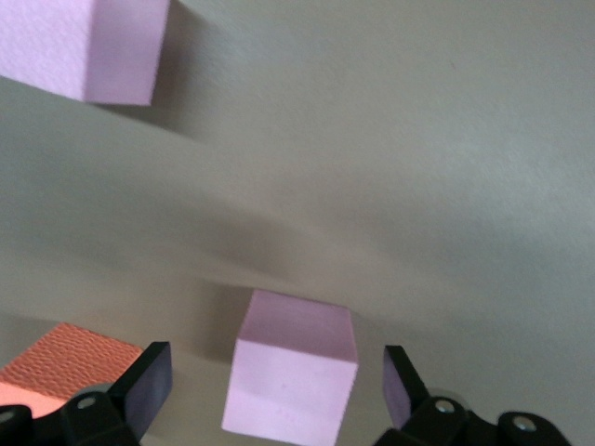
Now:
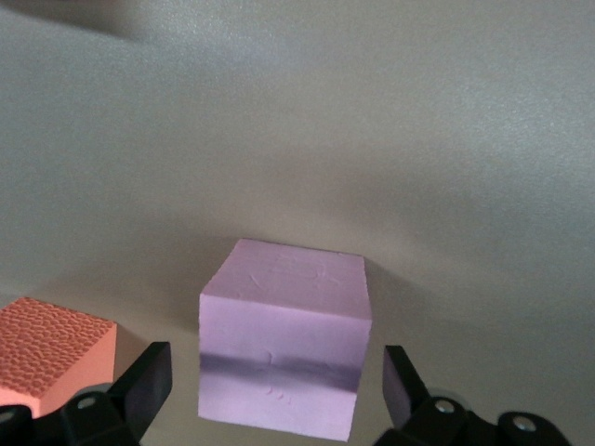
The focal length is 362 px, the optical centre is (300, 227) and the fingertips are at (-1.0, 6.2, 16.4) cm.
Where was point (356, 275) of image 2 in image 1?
[345, 326]
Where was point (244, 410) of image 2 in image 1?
[257, 425]
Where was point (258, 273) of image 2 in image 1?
[274, 322]
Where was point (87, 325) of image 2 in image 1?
[119, 350]
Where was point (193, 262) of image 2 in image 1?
[215, 304]
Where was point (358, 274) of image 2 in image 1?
[346, 325]
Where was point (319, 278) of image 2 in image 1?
[318, 327]
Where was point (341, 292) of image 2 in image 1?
[335, 340]
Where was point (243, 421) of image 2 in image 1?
[255, 433]
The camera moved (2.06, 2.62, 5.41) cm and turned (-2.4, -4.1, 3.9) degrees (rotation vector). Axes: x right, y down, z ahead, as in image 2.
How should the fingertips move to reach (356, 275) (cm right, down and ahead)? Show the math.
In image 1: (345, 326)
Lens distortion: small
Corrected for the turn = (345, 326) rotated by (2.4, 4.1, -3.9) degrees = (377, 307)
Shift in y = 307 - 275 = 32 px
Pixels from centre = 307 - 227 = 80 px
Depth = (focal length × move down - pixels from centre × move ahead) / shift = (362 × 2.62 - 80 × 5.41) / 32 = (948.44 - 432.8) / 32 = 515.64 / 32 = 16.1 cm
Right of the camera = (x - centre x) × depth / focal length = (356 - 300) × 16.1 / 362 = 2.5 cm
Down from the camera = (y - centre y) × depth / focal length = (275 - 227) × 16.1 / 362 = 2.1 cm
Offset = (right, down, depth) - fingertips = (2.5, 2.1, 16.1) - (-1.0, 6.2, 16.4) = (3.5, -4.1, -0.3) cm
Between the fingers? no
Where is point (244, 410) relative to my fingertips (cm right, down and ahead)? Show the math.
In image 1: (257, 425)
Lens distortion: small
Corrected for the turn = (257, 425) rotated by (2.4, 4.1, -3.9) degrees = (296, 406)
Shift in x = 296 - 244 = 52 px
Pixels from centre = 296 - 300 = -4 px
Depth = (focal length × move right - pixels from centre × move ahead) / shift = (362 × 2.06 - (-4) × 5.41) / 52 = (745.72 - (-21.64)) / 52 = 767.36 / 52 = 14.8 cm
Right of the camera = (x - centre x) × depth / focal length = (244 - 300) × 14.8 / 362 = -2.3 cm
Down from the camera = (y - centre y) × depth / focal length = (410 - 227) × 14.8 / 362 = 7.5 cm
Offset = (right, down, depth) - fingertips = (-2.3, 7.5, 14.8) - (-1.0, 6.2, 16.4) = (-1.3, 1.3, -1.6) cm
Between the fingers? maybe
